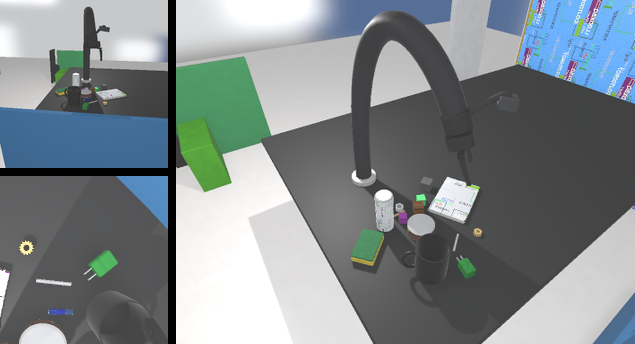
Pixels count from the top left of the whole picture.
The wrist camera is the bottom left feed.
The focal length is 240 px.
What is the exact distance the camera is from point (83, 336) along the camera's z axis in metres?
0.439

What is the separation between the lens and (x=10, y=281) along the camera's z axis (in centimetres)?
41.6

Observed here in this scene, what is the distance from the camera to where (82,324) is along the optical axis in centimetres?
43.9

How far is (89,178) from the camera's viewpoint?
0.437 m

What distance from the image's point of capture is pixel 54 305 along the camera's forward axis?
0.429 meters
